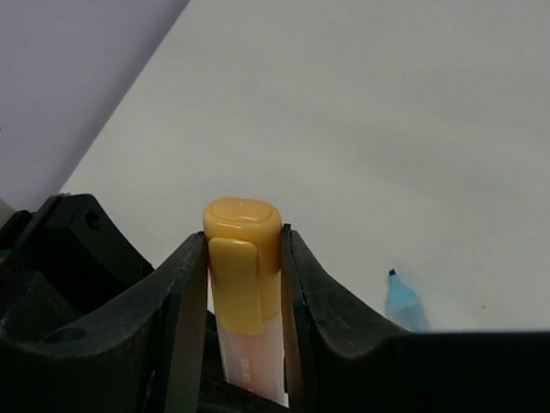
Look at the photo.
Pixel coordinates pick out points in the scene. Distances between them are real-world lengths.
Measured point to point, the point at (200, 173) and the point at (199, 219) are 5 cm apart.
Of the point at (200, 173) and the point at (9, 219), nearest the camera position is the point at (9, 219).
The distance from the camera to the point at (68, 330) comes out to 8 cm.
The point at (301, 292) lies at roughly 10 cm from the camera.
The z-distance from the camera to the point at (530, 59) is 36 cm.
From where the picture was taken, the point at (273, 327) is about 16 cm away.
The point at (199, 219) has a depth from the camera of 48 cm.
